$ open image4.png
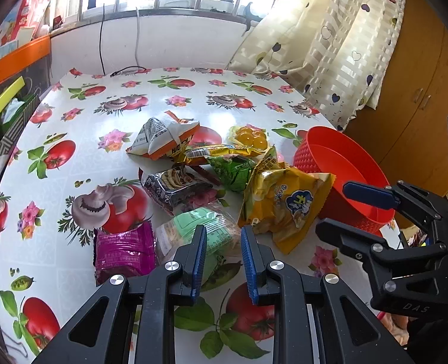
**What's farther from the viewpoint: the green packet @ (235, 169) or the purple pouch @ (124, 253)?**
the green packet

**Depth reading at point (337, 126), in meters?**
0.876 m

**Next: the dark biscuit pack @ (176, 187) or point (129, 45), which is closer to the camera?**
the dark biscuit pack @ (176, 187)

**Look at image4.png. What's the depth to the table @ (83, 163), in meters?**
0.205 m

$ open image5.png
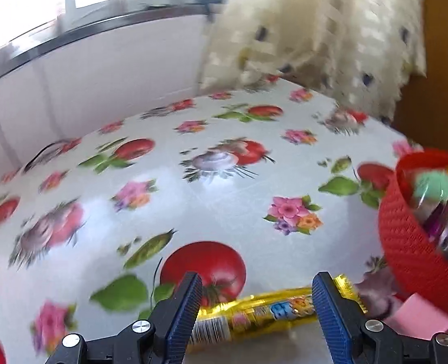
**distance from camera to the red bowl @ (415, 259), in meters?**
0.135 m

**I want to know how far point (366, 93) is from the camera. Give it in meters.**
0.724 m

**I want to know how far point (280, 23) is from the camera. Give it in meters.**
0.563 m

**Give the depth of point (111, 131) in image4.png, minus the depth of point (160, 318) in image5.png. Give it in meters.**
0.177 m

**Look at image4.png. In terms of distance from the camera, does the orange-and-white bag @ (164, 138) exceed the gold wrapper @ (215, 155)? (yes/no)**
no

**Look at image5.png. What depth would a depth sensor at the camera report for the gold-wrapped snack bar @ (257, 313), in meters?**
0.132 m

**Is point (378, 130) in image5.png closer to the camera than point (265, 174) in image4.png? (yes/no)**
no

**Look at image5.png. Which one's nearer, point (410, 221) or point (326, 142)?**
point (410, 221)

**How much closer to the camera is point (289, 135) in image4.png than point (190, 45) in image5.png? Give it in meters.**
0.163 m

